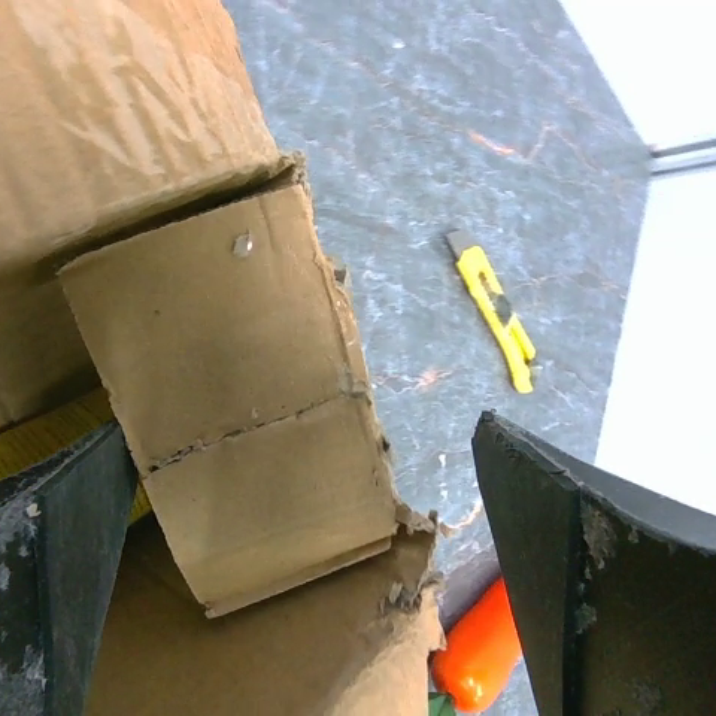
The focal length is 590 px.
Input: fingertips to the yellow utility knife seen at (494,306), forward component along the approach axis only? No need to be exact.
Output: Around 20 cm to go.
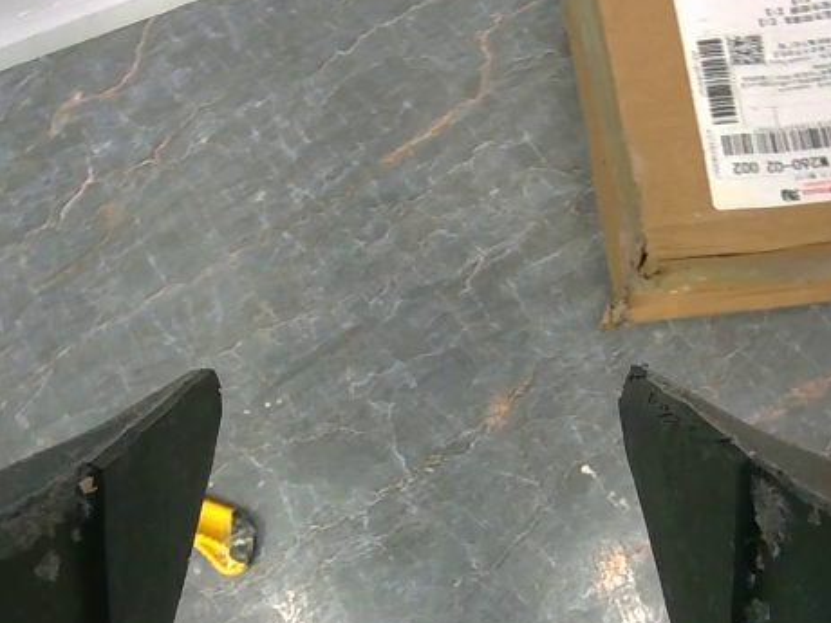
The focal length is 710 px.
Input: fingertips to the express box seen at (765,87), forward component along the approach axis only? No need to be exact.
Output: Around 18 cm to go.
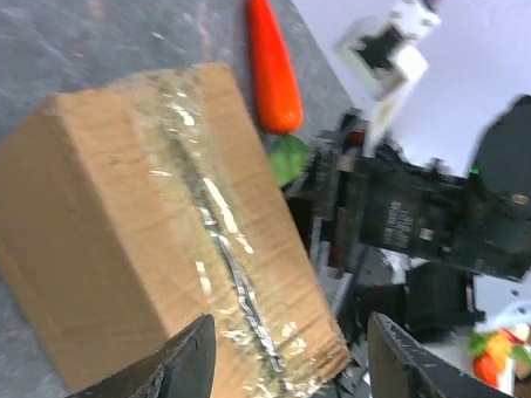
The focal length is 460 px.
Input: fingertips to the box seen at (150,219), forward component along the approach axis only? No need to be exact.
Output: Around 7 cm to go.
